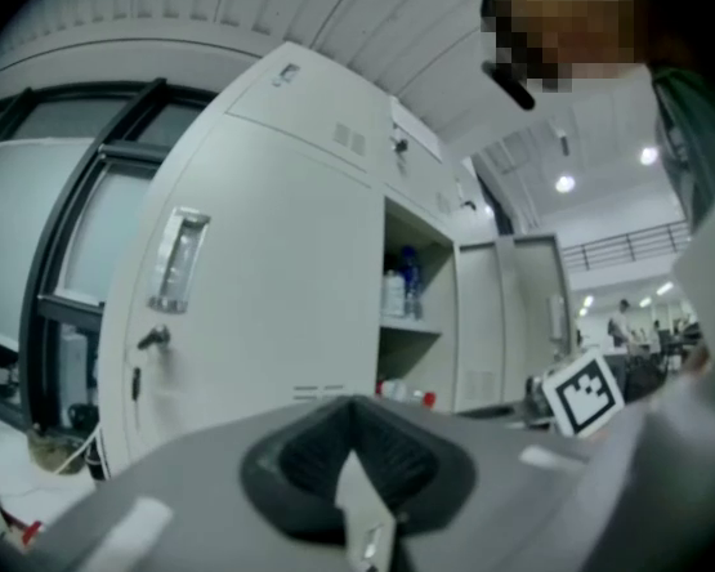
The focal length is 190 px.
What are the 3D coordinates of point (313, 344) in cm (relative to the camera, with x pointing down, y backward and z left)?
(6.7, -21.1, 5.0)

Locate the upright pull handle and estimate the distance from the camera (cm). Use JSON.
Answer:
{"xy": [178, 260], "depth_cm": 14.6}

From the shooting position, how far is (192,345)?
14.1 cm

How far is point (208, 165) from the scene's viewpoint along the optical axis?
0.175 meters

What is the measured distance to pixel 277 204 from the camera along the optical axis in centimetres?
21.8

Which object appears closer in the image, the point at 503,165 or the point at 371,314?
the point at 371,314

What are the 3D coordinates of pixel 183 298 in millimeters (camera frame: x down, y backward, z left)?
(9, -144, 163)

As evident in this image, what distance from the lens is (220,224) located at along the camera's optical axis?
176 mm

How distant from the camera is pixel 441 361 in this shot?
0.441 metres

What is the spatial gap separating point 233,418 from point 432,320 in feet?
1.561

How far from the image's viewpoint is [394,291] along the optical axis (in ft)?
1.416

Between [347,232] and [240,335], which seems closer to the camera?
[240,335]

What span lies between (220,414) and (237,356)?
0.061 metres

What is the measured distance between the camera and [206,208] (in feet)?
0.556

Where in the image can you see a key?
[151, 339]

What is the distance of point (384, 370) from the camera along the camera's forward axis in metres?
0.582

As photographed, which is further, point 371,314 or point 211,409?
point 371,314

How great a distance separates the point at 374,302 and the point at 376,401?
0.180m

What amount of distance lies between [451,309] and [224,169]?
0.515m
